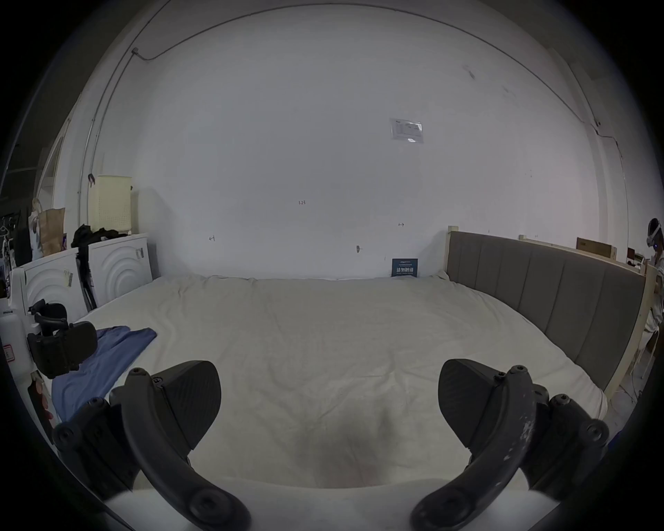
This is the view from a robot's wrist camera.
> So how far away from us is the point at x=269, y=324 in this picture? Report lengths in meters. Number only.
0.61
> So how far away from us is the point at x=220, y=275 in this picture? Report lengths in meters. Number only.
1.22
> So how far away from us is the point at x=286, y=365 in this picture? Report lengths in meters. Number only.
0.43
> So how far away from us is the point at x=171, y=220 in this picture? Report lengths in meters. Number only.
1.14
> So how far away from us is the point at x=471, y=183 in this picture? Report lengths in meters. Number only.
1.08
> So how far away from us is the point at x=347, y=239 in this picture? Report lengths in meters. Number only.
1.17
